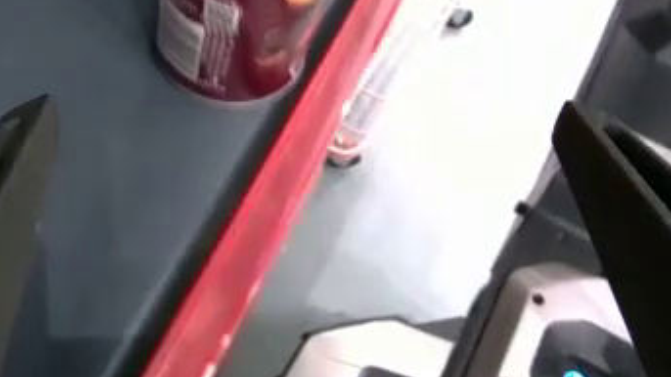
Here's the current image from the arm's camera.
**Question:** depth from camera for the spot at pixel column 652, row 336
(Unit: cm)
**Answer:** 10.6 centimetres.

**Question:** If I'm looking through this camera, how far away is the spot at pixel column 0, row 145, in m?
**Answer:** 0.101 metres.

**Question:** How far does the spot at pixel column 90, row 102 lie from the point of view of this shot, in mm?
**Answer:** 248 millimetres.

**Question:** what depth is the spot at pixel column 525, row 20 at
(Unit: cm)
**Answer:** 171.5 centimetres.

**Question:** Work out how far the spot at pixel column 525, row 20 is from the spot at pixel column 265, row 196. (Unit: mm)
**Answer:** 1607 millimetres.

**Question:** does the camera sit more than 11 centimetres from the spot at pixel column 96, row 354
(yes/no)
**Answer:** Yes.

